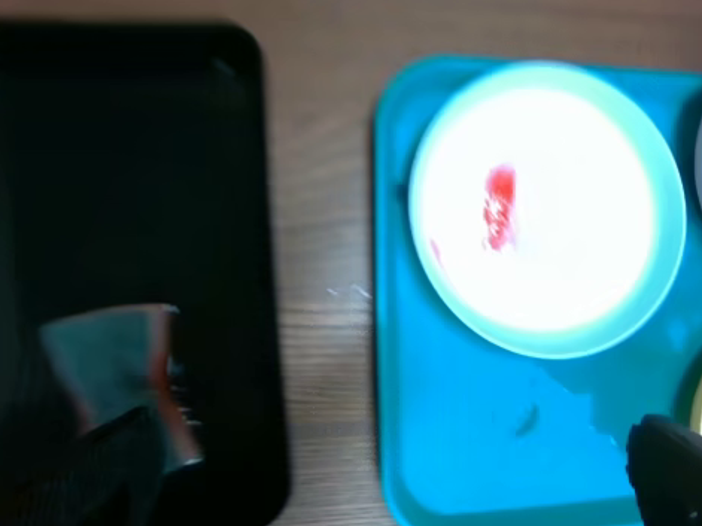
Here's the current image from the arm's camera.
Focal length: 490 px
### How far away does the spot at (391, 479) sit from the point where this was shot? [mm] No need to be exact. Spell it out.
two hundred ninety millimetres

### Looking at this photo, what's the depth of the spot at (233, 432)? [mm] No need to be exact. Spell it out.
two hundred ninety-one millimetres

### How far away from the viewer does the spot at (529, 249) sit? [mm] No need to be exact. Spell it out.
three hundred ten millimetres

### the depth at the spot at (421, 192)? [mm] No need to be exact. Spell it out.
two hundred ninety-three millimetres

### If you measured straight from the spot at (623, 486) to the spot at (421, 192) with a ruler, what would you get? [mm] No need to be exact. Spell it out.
two hundred thirty-nine millimetres

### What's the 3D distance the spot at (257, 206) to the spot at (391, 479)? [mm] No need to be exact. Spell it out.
one hundred eighty-four millimetres

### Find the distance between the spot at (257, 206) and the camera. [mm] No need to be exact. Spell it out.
three hundred two millimetres

